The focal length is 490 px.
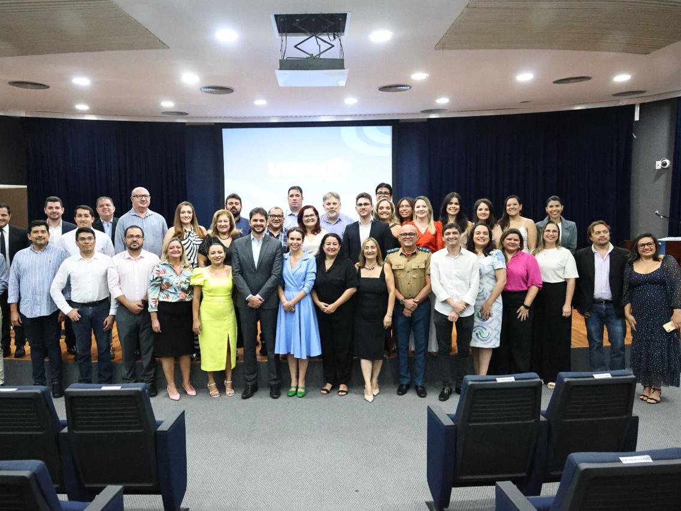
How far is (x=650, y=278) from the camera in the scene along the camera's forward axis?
4.07 meters

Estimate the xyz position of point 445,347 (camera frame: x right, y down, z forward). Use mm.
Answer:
(914, 797, 4267)

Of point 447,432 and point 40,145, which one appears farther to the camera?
point 40,145

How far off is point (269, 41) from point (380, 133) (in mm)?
4649

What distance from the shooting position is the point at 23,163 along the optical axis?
8948 millimetres

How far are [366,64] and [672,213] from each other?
5.64 meters

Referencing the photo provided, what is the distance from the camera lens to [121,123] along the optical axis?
29.6 ft

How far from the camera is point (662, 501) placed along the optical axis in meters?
1.57

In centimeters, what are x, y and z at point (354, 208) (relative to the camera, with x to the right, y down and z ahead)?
(27, -92, 954)

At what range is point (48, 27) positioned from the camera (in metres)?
4.22

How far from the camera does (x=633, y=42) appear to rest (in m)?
5.08

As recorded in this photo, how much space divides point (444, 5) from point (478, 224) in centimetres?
184

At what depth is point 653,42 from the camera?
199 inches

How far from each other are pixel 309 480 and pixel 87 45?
4515mm

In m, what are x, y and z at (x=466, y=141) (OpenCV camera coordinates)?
(2.40, -2.18, 9.41)

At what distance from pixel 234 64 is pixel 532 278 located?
4.05 m

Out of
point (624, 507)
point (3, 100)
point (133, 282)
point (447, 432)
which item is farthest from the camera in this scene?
point (3, 100)

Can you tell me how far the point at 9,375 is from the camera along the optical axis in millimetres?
4761

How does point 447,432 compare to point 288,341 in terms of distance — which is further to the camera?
point 288,341

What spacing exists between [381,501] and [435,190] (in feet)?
24.5

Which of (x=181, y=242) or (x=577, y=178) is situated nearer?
(x=181, y=242)

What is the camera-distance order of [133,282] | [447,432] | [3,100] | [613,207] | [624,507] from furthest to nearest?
[613,207], [3,100], [133,282], [447,432], [624,507]

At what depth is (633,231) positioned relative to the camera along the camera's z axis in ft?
28.4
